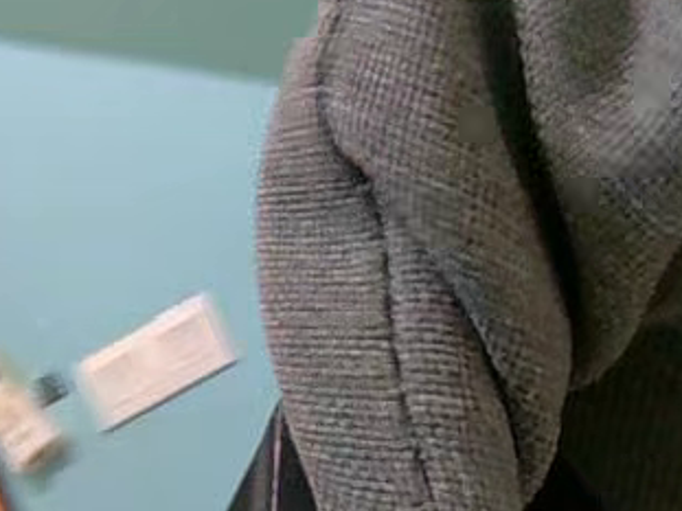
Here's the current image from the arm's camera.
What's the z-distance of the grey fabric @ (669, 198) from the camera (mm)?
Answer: ~69 mm
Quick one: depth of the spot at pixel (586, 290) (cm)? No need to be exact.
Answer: ~7 cm
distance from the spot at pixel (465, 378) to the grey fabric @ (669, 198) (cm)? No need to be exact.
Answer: ~2 cm
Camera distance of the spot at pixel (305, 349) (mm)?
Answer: ~71 mm
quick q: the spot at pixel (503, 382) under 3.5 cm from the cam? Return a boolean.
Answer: false
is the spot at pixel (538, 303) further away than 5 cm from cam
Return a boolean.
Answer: true
